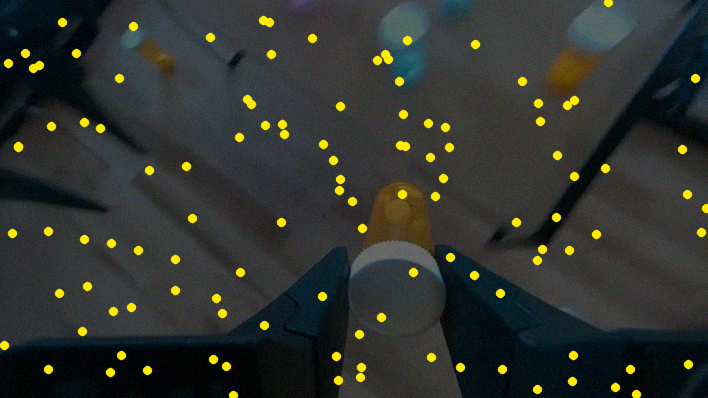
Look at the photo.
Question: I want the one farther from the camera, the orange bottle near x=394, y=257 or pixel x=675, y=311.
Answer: Looks like pixel x=675, y=311.

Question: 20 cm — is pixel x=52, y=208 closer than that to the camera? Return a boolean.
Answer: False

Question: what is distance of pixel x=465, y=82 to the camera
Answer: Depth: 26.8 cm.

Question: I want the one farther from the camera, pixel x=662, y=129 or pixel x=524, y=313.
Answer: Pixel x=662, y=129 sits farther back.

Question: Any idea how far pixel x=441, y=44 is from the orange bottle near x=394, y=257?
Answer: Just about 23.7 cm.

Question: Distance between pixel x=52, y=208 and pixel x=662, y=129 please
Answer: Close to 76.4 cm.

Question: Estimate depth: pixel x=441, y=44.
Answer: It's about 27.5 cm away.

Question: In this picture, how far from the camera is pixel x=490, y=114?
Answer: Somewhere near 26.1 cm.

